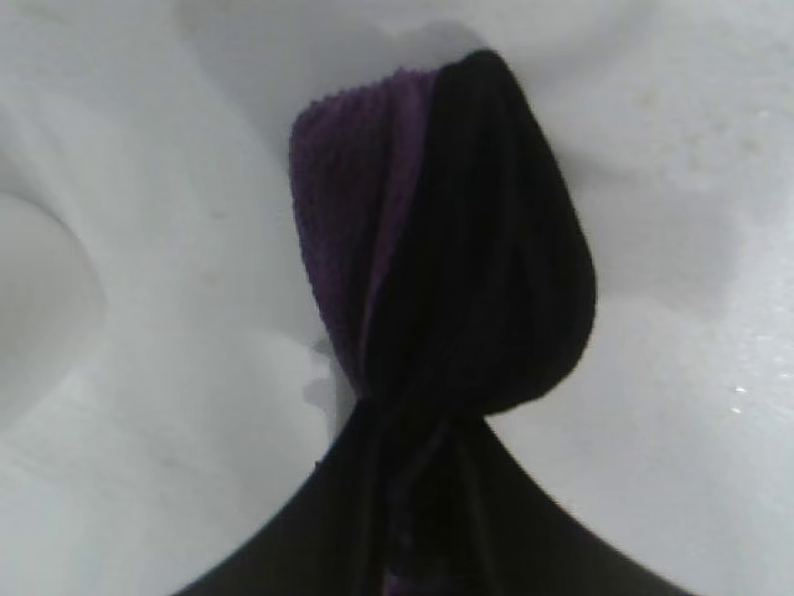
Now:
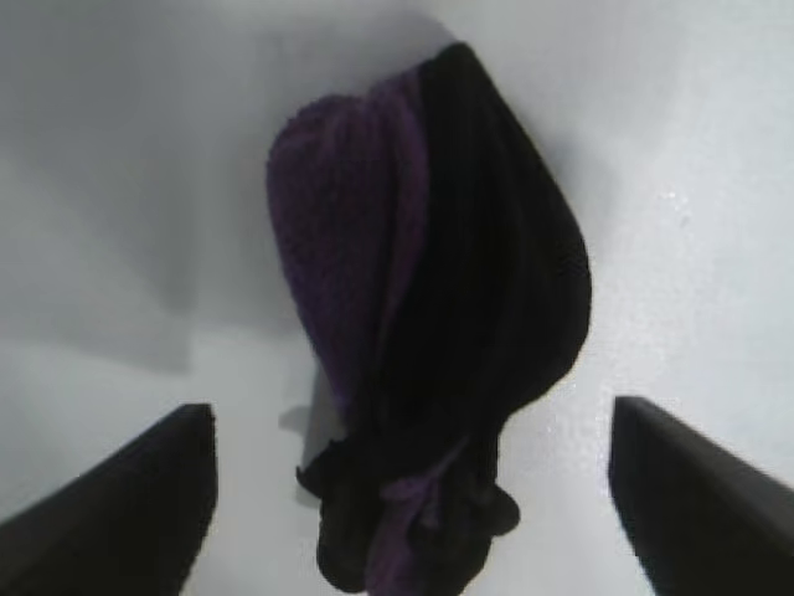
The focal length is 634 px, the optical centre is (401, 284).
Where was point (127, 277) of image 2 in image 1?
hidden
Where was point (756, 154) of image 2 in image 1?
out of view
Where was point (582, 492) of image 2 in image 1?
out of view
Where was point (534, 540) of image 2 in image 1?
out of view
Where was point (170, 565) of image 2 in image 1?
on the gripper
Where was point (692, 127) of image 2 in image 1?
out of view
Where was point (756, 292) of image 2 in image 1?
out of view
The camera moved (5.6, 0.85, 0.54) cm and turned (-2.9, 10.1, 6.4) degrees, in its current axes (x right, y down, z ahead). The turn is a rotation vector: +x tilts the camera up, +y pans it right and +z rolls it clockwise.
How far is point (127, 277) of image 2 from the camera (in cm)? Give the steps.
Same point in image 1: hidden, so can't triangulate
Estimated depth ≈ 15.2 cm
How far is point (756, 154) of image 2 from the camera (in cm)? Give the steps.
Same point in image 1: out of view, so can't triangulate
Estimated depth ≈ 13.9 cm
